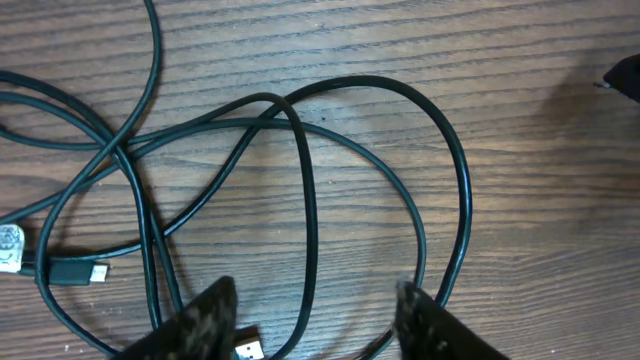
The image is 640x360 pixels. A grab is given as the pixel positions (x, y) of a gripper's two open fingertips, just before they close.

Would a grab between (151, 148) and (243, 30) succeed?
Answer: No

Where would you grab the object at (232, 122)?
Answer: [[231, 65], [332, 195]]

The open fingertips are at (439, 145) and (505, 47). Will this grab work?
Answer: No

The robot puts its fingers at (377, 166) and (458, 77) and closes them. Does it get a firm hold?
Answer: Yes

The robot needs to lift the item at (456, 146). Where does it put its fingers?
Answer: [[306, 82], [462, 137]]

